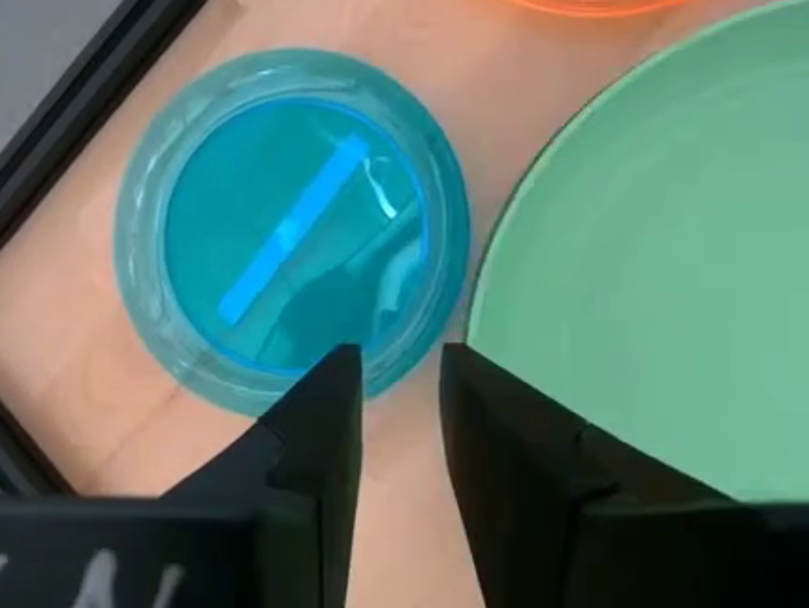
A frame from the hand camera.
Say whether the large light green plate near column 715, row 253 is left of the gripper. Yes or no? No
how far do I still have to push forward to be even with the small translucent blue plate near column 292, row 223
In inches, please. A rough figure will do. 7 inches
remaining fingertip advance to the large light green plate near column 715, row 253 in inches? A rough figure will do. 5 inches
does the gripper's pointing line pass within 1 inch of the small translucent blue plate near column 292, row 223
Yes or no? No
